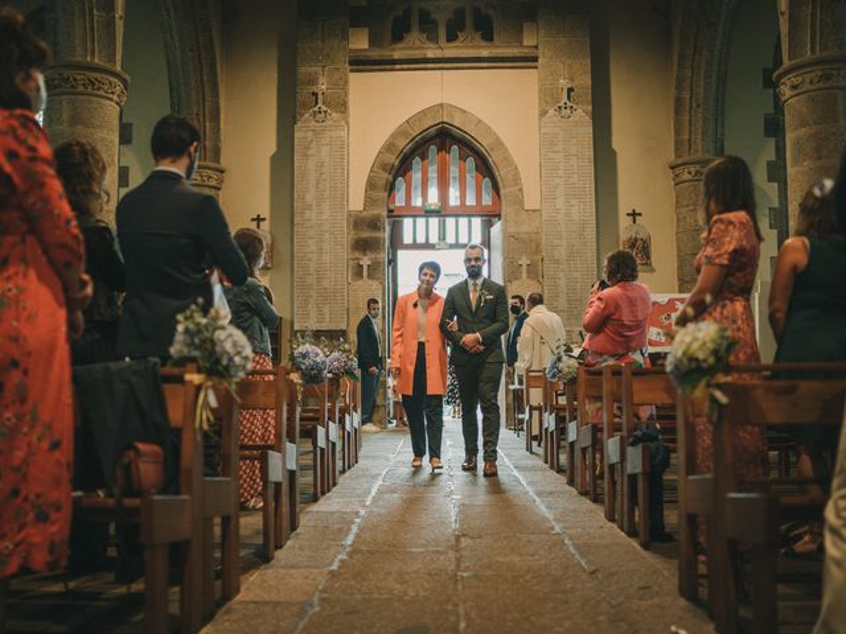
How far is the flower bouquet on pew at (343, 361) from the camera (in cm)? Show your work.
Endpoints: (342, 338), (342, 376)
Physical span ≈ 26.9 cm
Span in pixels = 376 - 338 = 38 px
Focal length ≈ 940 px
Distance = focal length * physical span / span in pixels = 940 * 26.9 / 38 = 665.4 cm
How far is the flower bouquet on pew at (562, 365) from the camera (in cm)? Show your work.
Endpoints: (563, 344), (563, 381)
Physical span ≈ 25.3 cm
Span in pixels = 381 - 344 = 37 px
Distance = focal length * physical span / span in pixels = 940 * 25.3 / 37 = 642.8 cm
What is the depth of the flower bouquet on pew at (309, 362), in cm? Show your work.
Endpoints: (309, 336), (309, 383)
Physical span ≈ 30.9 cm
Span in pixels = 383 - 336 = 47 px
Distance = focal length * physical span / span in pixels = 940 * 30.9 / 47 = 618.0 cm
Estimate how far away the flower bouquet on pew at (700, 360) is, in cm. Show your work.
Endpoints: (701, 320), (701, 390)
Physical span ≈ 21.4 cm
Span in pixels = 390 - 320 = 70 px
Distance = focal length * physical span / span in pixels = 940 * 21.4 / 70 = 287.4 cm
